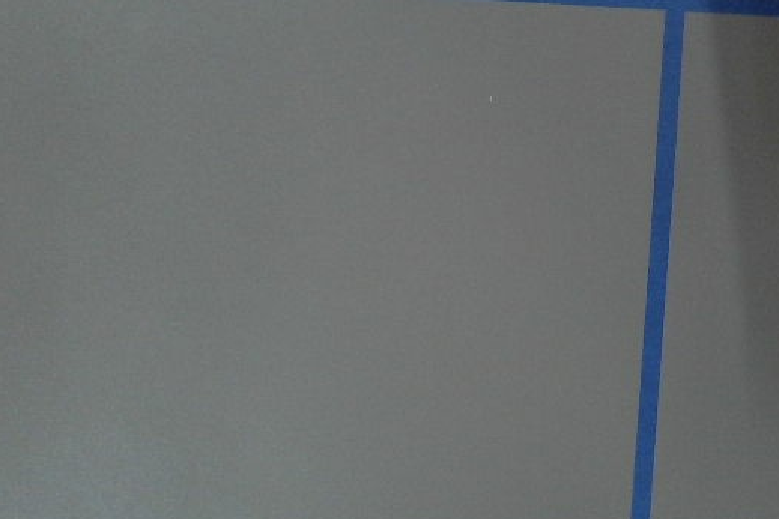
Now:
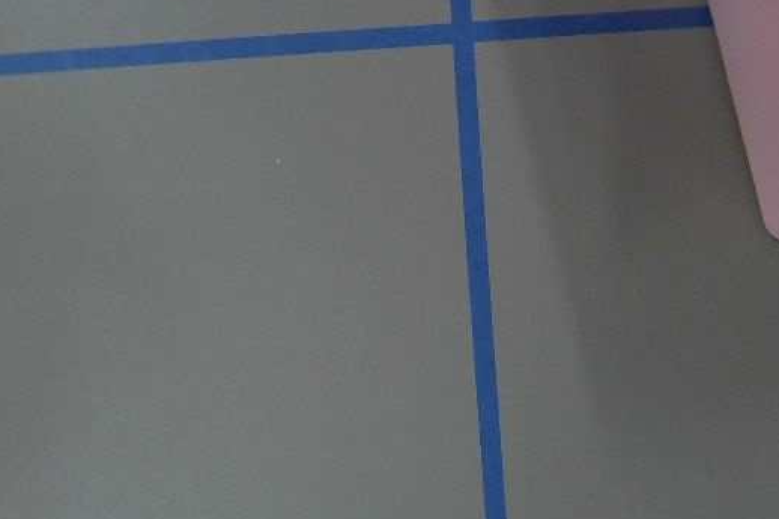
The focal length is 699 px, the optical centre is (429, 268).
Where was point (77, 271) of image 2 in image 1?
[292, 178]
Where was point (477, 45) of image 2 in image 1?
[688, 15]
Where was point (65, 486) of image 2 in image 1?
[257, 373]
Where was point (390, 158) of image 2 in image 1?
[593, 110]
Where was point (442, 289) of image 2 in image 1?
[625, 237]
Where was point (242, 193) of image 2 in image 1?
[453, 125]
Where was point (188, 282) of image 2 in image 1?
[393, 201]
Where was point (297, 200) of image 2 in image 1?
[502, 138]
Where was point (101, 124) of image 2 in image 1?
[330, 44]
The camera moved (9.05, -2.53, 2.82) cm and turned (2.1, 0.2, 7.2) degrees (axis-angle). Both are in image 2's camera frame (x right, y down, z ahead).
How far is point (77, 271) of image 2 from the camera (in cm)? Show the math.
Match in image 1: (292, 178)
Lens distortion: small
Corrected for the turn = (292, 178) rotated by (-2.1, -0.2, -7.2) degrees = (281, 222)
Disparity in x = 281 - 77 = 204 px
Pixels from centre = 281 - 429 = -148 px
Depth = (focal length * move right - pixels from centre * move ahead) / disparity = (699 * 9.05 - (-148) * 2.82) / 204 = (6325.95 - (-417.36)) / 204 = 6743.31 / 204 = 33.1 cm
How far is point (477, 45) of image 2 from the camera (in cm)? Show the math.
Match in image 1: (688, 15)
Lens distortion: small
Corrected for the turn = (688, 15) rotated by (-2.1, -0.2, -7.2) degrees = (650, 14)
Disparity in x = 650 - 477 = 173 px
Pixels from centre = 650 - 429 = 221 px
Depth = (focal length * move right - pixels from centre * move ahead) / disparity = (699 * 9.05 - 221 * 2.82) / 173 = (6325.95 - 623.22) / 173 = 5702.73 / 173 = 33.0 cm
